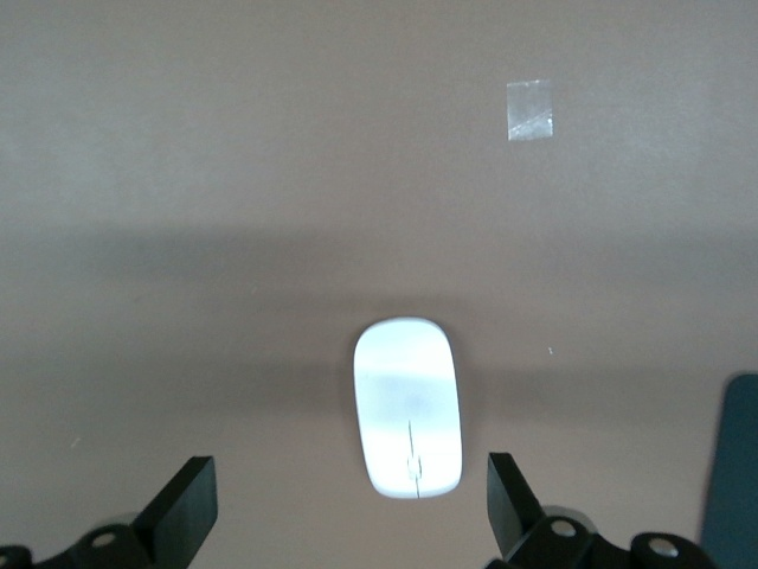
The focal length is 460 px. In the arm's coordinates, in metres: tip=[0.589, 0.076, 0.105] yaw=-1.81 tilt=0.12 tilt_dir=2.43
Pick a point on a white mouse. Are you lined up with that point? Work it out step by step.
White mouse: at (406, 391)
Spot straight below the gripper: (375, 360)
Offset right in the picture ≈ 0.018 m
Offset up in the picture ≈ -0.019 m
Picture right, in the arm's axes = (cos(yaw), sin(yaw)) = (cos(-1.81), sin(-1.81)) = (-0.237, -0.972)
Picture up, in the arm's axes = (-sin(yaw), cos(yaw)) = (0.972, -0.237)
Move = offset right × picture right + offset up × picture up = 0.018 × (-0.237, -0.972) + (-0.019) × (0.972, -0.237) = (-0.023, -0.013) m
Target = tip + move = (0.589, 0.076) + (-0.023, -0.013) = (0.566, 0.063) m
Length of the move = √((-0.023)² + (-0.013)²) = 0.026 m
Lined up (within 0.02 m)? 0.026 ≥ 0.02, so no
